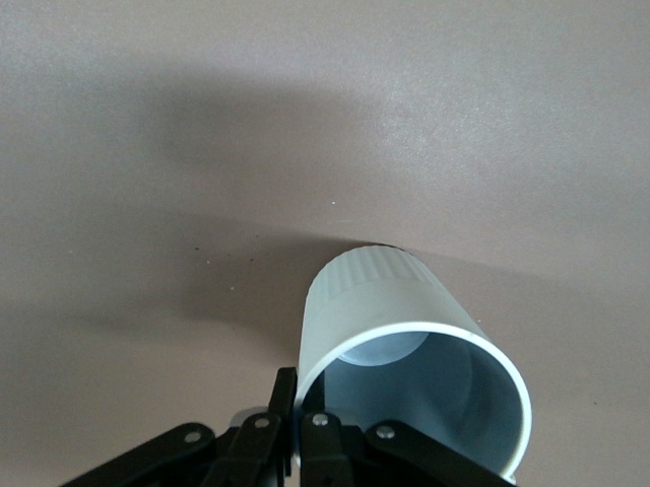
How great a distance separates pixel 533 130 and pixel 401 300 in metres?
0.12

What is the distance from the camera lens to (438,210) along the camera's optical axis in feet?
0.66

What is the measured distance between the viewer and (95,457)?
0.839ft

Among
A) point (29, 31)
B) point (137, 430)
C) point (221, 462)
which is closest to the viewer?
point (221, 462)

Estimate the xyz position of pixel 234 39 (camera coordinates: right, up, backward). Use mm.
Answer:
(-43, 94, -178)

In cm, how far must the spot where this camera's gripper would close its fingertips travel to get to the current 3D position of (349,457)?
6.1

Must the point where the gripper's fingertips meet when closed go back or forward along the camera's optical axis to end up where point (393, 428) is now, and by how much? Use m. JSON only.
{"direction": "back", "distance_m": 0.055}

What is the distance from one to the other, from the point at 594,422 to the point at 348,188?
0.698 feet

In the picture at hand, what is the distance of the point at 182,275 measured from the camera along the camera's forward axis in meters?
0.21

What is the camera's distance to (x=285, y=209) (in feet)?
0.66

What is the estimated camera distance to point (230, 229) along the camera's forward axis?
0.21 metres

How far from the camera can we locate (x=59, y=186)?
0.20 meters

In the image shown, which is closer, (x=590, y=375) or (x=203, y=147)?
(x=203, y=147)

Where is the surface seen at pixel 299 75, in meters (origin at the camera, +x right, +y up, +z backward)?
(-0.013, 0.079, -0.182)

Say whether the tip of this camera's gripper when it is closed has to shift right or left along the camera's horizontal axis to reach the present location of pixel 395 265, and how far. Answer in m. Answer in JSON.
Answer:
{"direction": "right", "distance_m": 0.042}

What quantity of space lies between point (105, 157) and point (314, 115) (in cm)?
10.7

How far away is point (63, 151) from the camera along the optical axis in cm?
19.4

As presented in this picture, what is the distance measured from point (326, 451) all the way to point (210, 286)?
139 millimetres

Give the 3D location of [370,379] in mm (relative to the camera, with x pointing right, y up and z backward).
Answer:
(24, -75, -217)

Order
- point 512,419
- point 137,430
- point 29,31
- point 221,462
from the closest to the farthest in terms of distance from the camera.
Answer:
point 221,462
point 512,419
point 29,31
point 137,430

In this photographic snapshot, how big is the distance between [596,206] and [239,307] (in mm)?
196

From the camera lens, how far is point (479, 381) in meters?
0.16

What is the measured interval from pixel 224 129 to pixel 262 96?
24 millimetres

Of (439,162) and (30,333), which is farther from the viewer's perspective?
(30,333)

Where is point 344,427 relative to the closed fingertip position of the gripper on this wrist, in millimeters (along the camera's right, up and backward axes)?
(16, 4, 44)

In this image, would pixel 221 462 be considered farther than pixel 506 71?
No

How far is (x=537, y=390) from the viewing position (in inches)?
9.25
